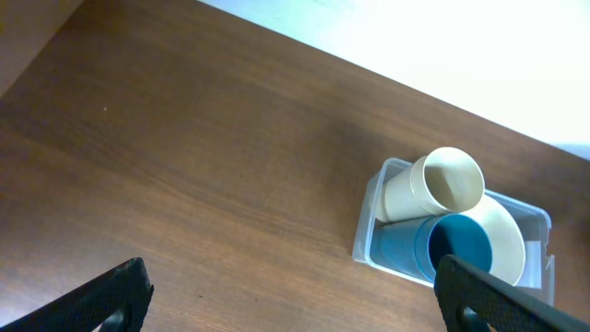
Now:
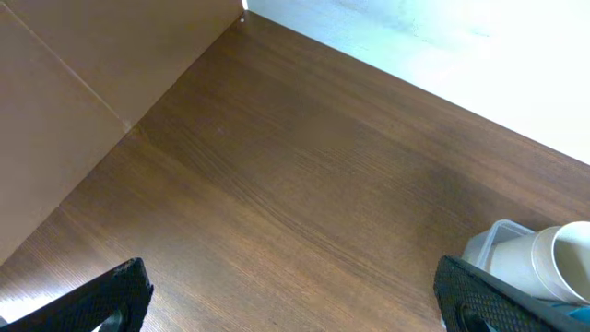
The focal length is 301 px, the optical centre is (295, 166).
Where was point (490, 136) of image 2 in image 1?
[377, 87]
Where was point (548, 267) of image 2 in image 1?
[422, 190]
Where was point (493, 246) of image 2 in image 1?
[385, 182]
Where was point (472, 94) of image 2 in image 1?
[358, 50]
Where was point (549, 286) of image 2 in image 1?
[424, 205]
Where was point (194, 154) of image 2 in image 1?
[78, 140]
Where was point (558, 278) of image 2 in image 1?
[429, 196]
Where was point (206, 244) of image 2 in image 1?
[110, 235]
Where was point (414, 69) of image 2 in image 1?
[304, 28]
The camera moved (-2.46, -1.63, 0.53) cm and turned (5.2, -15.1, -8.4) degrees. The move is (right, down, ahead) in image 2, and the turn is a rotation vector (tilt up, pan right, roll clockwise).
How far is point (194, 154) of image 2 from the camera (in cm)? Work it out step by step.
Same point in image 1: (78, 140)
Lens distortion: small
Without the rotation = (78, 140) rotated by (-5.2, 15.1, 8.4) degrees = (185, 147)
Shift in x = 185 − 194 = -9 px, too small to triangulate
Depth ≈ 61.6 cm
